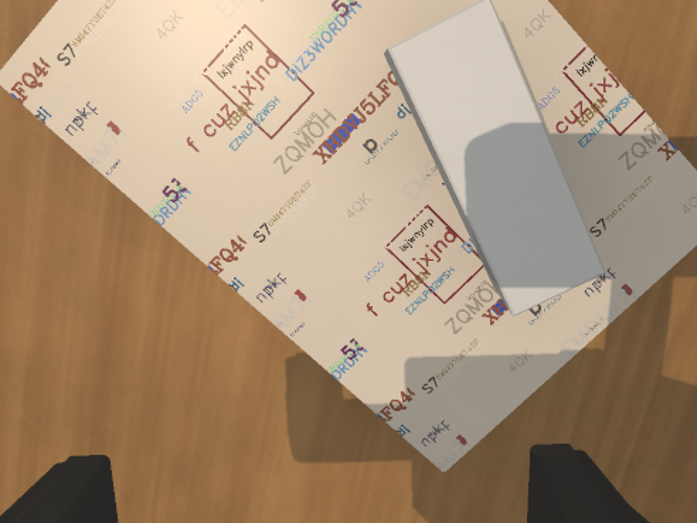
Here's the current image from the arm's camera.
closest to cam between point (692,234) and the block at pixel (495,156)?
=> the block at pixel (495,156)
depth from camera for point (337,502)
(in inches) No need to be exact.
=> ~10 in
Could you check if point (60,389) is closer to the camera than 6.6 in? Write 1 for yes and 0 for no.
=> 0
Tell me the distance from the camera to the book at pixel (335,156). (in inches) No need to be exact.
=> ~8 in
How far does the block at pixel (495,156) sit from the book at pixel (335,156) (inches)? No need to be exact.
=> ~2 in
